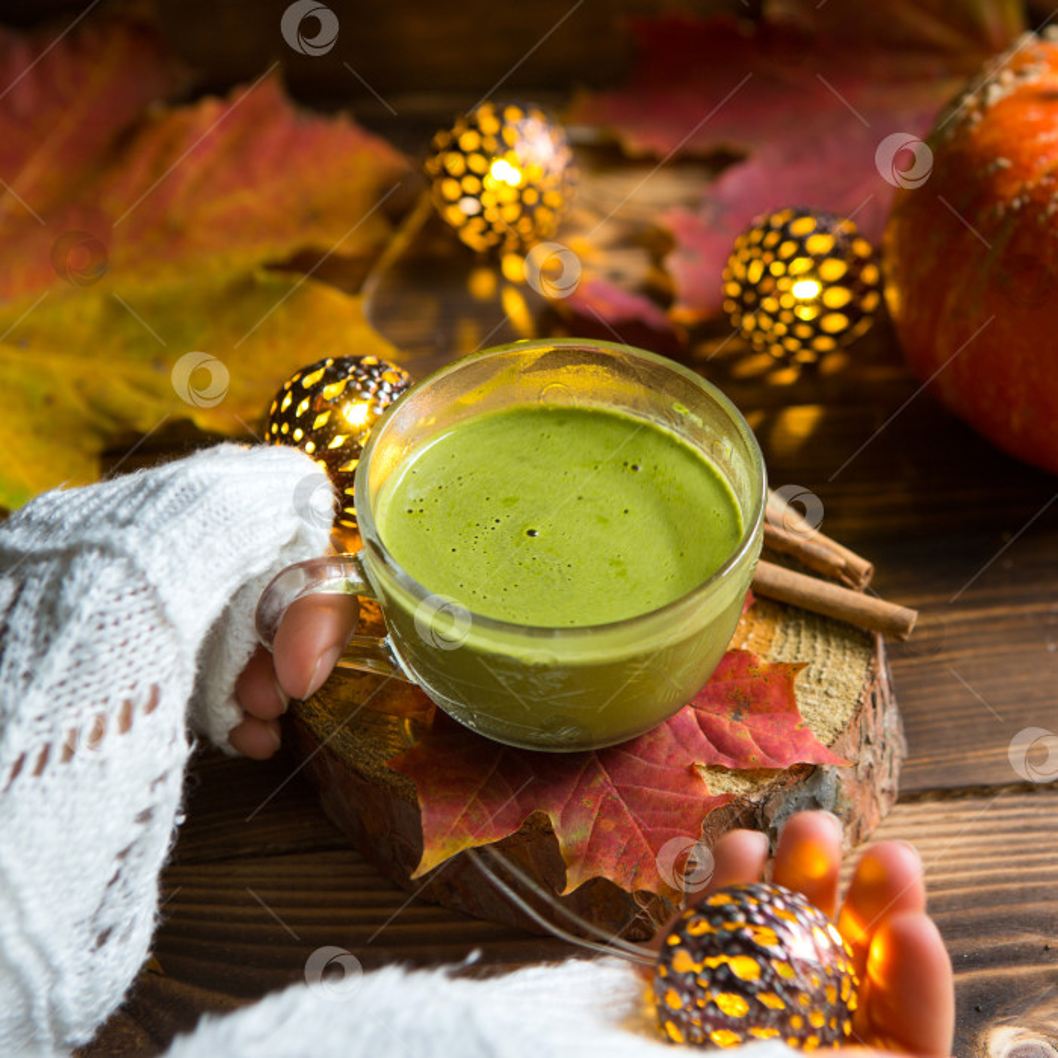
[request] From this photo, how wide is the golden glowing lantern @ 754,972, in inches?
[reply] 1.7
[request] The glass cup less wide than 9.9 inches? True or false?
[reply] True.
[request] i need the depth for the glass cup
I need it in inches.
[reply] 16.0
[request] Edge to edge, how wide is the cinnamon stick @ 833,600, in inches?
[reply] 0.3
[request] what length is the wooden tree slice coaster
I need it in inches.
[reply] 5.9
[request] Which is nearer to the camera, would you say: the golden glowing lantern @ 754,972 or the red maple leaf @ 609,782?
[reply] golden glowing lantern
